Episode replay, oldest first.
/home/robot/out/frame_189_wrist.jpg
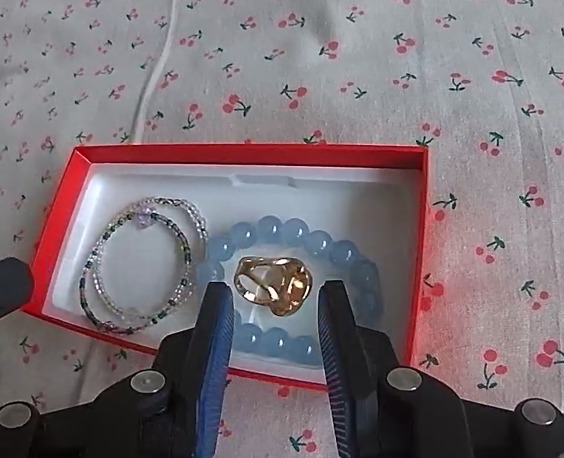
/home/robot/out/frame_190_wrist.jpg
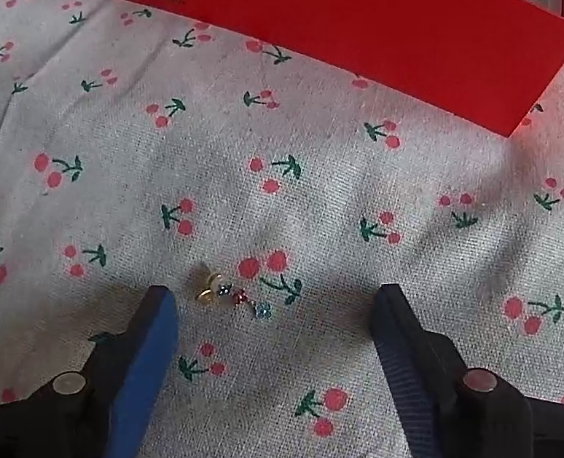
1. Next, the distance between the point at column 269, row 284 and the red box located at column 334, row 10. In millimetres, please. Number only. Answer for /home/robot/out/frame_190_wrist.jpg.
85
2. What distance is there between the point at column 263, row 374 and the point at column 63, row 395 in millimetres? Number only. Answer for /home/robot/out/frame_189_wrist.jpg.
147
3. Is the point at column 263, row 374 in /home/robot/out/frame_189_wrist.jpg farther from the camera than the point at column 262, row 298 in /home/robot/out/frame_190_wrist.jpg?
Yes
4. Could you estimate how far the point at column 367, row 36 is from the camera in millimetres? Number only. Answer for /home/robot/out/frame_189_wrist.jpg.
256
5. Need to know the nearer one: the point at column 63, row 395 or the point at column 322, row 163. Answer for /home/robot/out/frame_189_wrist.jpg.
point at column 322, row 163
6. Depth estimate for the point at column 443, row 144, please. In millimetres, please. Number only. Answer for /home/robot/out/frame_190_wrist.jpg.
136
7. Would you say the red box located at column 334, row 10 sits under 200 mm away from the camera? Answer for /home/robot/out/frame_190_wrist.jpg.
Yes
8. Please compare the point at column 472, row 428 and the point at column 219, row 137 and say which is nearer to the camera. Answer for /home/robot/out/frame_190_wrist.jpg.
point at column 472, row 428
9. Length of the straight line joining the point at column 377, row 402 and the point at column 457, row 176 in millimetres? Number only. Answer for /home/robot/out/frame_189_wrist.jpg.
159
